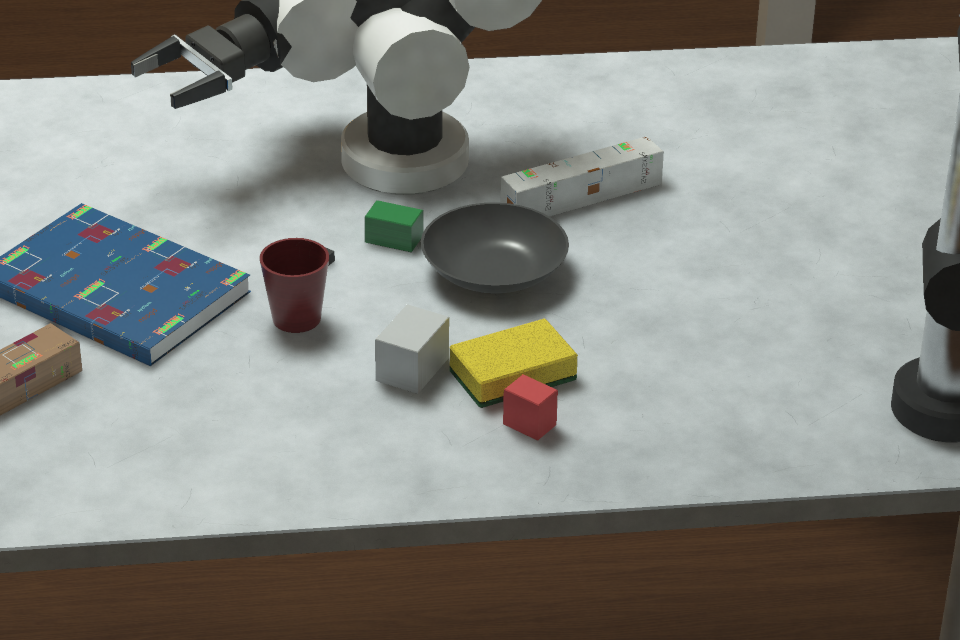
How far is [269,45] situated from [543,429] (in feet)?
1.876

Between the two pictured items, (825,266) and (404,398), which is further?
(825,266)

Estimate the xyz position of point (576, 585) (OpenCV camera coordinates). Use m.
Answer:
(0.138, 0.379, 3.528)

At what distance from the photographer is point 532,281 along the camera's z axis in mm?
2536

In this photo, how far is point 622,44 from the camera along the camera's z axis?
480.4 centimetres

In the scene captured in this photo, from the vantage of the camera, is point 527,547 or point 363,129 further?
point 527,547

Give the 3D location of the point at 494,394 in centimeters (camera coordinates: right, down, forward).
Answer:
(1.4, 7.3, 241.3)

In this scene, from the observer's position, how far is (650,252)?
2.641 meters

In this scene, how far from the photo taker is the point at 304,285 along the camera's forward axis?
2471 millimetres

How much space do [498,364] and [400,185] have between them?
36.6 centimetres

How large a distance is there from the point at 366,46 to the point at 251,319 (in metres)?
0.337

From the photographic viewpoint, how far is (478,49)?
478.0 centimetres

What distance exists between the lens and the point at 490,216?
104.29 inches

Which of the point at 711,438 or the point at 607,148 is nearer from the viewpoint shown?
the point at 711,438

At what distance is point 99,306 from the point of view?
2.510m

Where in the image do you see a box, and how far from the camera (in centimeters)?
(412, 349), 240.6 centimeters

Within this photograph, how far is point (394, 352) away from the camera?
241.7 centimetres

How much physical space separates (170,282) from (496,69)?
1.938ft
